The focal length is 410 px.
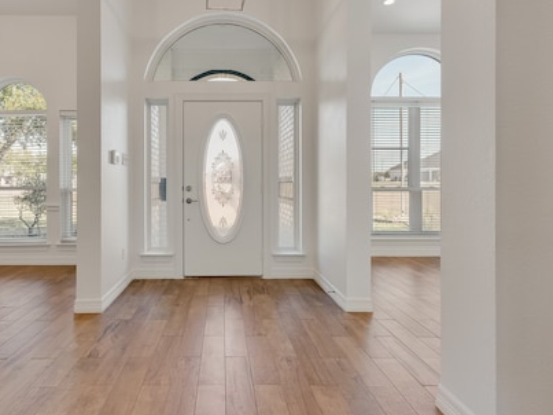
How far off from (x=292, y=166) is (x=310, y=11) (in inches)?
69.7

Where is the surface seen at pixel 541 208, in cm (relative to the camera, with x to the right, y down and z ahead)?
(98, -1, 171)

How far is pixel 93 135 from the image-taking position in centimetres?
327

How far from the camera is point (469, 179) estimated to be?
184cm

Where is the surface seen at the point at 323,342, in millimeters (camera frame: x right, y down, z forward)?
(293, 898, 2922)

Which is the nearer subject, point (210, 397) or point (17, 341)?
point (210, 397)

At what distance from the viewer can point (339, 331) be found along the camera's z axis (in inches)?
124

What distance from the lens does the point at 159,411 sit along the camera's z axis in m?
1.94

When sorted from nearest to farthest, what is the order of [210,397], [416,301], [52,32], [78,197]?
1. [210,397]
2. [78,197]
3. [416,301]
4. [52,32]

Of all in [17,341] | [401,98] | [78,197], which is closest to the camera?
[17,341]

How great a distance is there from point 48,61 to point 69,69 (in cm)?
30

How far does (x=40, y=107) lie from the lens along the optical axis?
5193 mm

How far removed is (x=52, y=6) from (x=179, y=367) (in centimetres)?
469

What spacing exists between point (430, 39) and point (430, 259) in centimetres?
323

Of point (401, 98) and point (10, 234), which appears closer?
point (10, 234)

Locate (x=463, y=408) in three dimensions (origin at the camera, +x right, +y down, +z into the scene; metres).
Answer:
(0.77, 0.84, 1.94)

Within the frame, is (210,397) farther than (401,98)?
No

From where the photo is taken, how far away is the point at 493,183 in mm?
1697

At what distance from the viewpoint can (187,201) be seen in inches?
184

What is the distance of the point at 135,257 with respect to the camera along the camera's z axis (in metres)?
4.54

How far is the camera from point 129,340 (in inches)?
110

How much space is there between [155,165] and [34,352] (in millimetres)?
2583

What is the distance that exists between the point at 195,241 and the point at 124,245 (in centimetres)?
83
